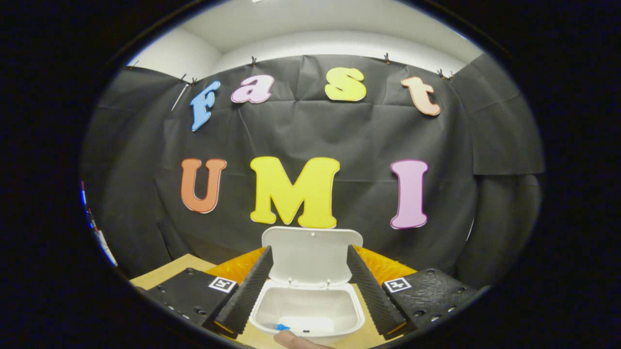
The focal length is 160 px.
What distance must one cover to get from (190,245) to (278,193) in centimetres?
68.0

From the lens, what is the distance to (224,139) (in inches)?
24.63

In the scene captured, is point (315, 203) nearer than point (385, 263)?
No

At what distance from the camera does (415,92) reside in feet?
1.678

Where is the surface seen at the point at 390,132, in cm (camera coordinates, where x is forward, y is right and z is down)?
(55.2, 32.6, -22.5)

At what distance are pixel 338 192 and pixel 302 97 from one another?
1.641ft

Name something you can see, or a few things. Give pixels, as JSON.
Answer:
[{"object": "small blue scrap", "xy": [280, 327]}]

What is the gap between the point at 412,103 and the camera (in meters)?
0.525

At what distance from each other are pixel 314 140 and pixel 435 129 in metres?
0.565

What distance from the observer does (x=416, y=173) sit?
499 mm

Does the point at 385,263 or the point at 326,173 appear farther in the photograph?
the point at 326,173

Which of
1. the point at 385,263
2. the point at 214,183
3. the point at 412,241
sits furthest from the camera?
the point at 214,183

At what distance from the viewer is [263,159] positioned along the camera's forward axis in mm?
596

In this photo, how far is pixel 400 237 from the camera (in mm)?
508

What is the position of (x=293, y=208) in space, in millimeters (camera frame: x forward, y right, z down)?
(578, -68, 123)

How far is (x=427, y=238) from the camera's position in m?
0.494

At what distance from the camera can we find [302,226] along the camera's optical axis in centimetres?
57.8

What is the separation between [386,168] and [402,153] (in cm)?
10.3
